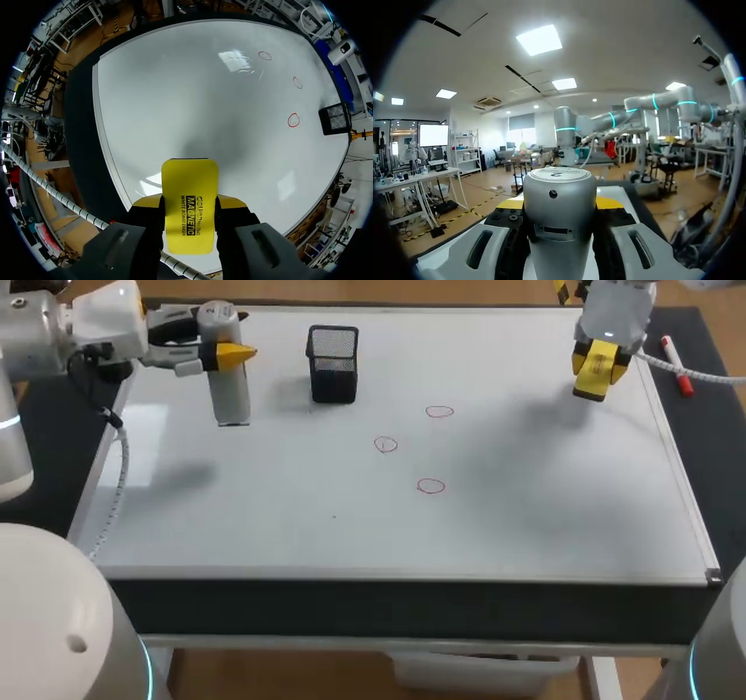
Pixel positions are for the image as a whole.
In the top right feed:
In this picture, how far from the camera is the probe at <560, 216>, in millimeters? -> 66 mm.
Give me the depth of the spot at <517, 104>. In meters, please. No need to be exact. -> 4.20 m.
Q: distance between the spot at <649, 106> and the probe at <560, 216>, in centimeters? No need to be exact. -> 77 cm.
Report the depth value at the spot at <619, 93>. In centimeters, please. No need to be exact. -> 354 cm.
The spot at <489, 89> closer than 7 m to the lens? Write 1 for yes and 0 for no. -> 1
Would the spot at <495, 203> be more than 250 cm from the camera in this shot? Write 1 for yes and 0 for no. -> 0
